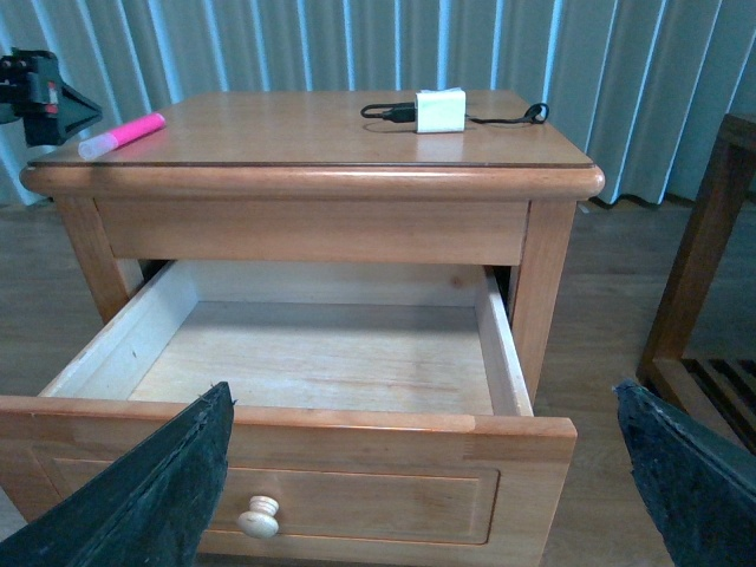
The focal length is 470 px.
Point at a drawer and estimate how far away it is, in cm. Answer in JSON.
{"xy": [395, 440], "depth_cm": 25.5}
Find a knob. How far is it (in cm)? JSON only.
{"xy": [258, 522], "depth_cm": 27.9}
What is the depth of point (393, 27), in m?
1.40
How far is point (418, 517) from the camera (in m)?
0.29
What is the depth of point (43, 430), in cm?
27.9
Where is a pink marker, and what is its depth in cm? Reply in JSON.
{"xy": [119, 136], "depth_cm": 43.2}
